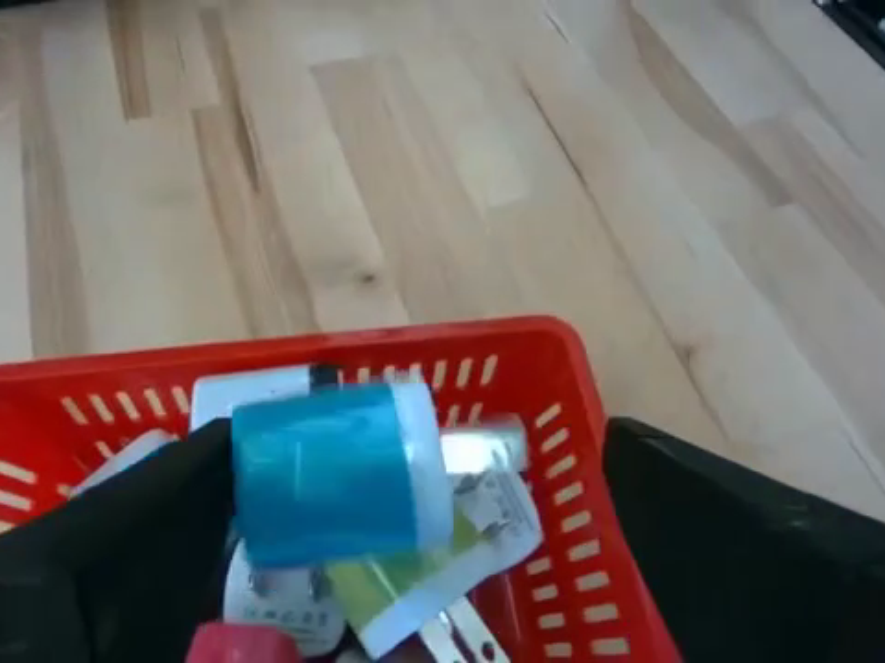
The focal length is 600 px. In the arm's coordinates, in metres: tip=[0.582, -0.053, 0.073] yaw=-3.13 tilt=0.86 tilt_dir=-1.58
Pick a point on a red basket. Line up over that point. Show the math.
Red basket: pixel (273, 360)
Spot straight below the gripper: (398, 531)
Offset right in the picture ≈ -0.033 m
Offset up in the picture ≈ 0.028 m
Picture right, in the arm's axes = (cos(yaw), sin(yaw)) = (cos(-3.13), sin(-3.13)) = (-1.000, -0.012)
Picture up, in the arm's axes = (-sin(yaw), cos(yaw)) = (0.012, -1.000)
Move = offset right × picture right + offset up × picture up = -0.033 × (-1.000, -0.012) + 0.028 × (0.012, -1.000) = (0.033, -0.028) m
Target = tip + move = (0.582, -0.053) + (0.033, -0.028) = (0.615, -0.081) m
Length of the move = √(0.033² + (-0.028)²) = 0.043 m
Lined up before the move (within 0.02 m)? 0.043 ≥ 0.02, so no
